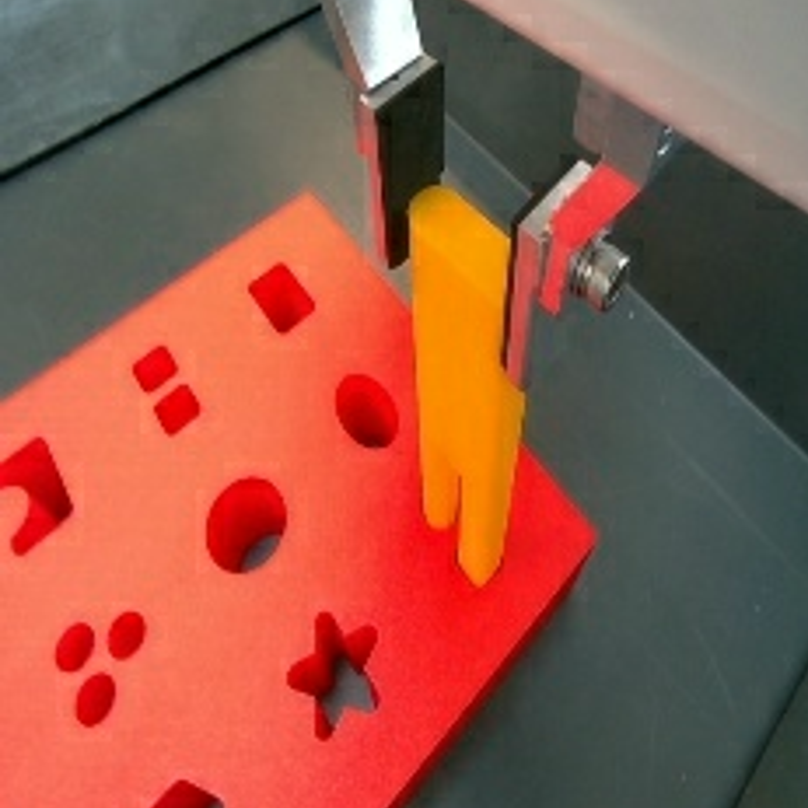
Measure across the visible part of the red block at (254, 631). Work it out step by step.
Real size ≈ 23.4 cm
Edges: (43, 380), (396, 801)
Size in pixels = √((396 - 43)² + (801 - 380)²) = 549 px
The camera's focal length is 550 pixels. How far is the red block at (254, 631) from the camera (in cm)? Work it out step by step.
Depth = focal length × real size / size in pixels = 550 × 23.4 / 549 = 23.4 cm
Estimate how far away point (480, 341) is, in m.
0.150
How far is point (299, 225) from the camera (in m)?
0.328
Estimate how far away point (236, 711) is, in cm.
21.6
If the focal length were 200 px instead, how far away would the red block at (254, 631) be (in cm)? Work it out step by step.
Depth = focal length × real size / size in pixels = 200 × 23.4 / 549 = 8.5 cm
